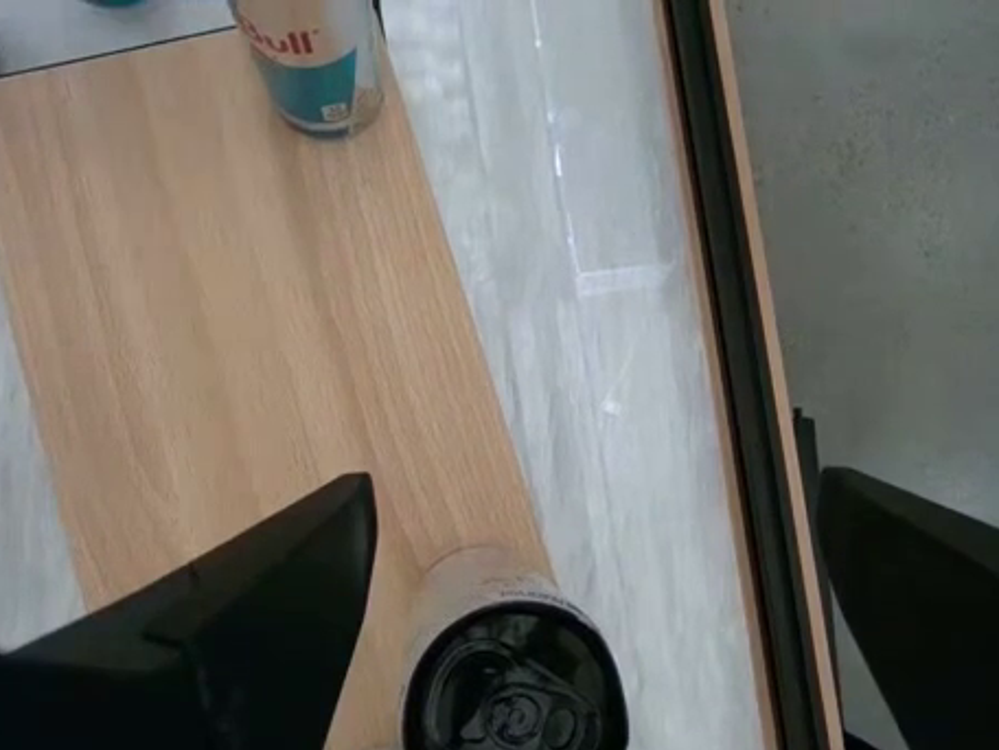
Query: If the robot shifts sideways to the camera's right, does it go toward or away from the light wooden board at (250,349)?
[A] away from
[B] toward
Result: A
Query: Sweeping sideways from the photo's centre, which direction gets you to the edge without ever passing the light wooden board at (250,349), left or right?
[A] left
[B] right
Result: B
